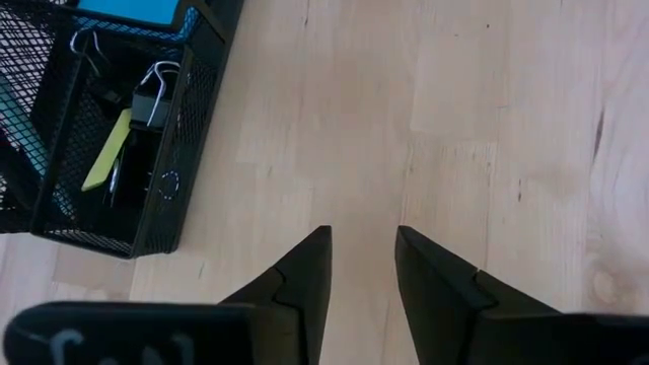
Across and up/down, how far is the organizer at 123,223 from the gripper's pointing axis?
Move 125 millimeters left and 26 millimeters down.
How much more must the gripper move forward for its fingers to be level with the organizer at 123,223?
The organizer at 123,223 is 67 millimeters ahead.
